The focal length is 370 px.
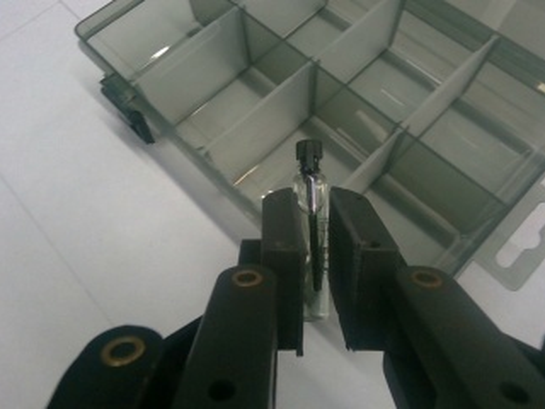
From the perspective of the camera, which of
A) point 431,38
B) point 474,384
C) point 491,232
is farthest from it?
point 431,38

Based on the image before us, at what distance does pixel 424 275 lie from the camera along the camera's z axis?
0.07 m

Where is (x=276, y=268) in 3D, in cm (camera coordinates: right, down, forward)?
(0.1, 1.3, 7.5)

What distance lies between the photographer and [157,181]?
0.623 ft

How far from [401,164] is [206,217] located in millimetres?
94

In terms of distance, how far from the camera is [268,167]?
0.19m

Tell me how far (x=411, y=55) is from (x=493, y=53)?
48 millimetres

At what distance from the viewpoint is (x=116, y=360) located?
2.16 inches

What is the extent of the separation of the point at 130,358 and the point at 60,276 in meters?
0.14

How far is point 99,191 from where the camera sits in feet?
0.62

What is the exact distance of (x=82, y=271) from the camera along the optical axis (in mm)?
176

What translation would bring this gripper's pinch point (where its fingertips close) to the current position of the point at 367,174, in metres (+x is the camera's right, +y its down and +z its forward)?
(0.029, -0.019, 0.041)

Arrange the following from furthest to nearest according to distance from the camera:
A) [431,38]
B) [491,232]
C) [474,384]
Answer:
[431,38], [491,232], [474,384]

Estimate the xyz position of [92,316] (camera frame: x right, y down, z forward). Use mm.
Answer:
(-81, 51, 168)

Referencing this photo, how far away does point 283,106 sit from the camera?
0.17m

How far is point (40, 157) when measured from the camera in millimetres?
200

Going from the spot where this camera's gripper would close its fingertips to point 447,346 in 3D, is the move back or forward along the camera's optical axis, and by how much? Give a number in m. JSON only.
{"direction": "back", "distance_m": 0.060}

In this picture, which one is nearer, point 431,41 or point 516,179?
point 516,179

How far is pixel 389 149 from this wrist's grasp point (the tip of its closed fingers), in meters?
0.06

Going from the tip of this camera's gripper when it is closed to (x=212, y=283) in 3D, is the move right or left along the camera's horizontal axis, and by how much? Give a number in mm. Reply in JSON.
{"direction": "left", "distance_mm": 38}

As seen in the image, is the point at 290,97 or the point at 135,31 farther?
the point at 135,31

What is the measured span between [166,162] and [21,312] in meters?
0.10

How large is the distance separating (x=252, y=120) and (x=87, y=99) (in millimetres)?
115

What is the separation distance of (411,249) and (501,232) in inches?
1.64

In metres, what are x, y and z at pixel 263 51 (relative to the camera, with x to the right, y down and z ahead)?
(-0.005, -0.077, 0.186)

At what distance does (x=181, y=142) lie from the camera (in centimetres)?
15.4
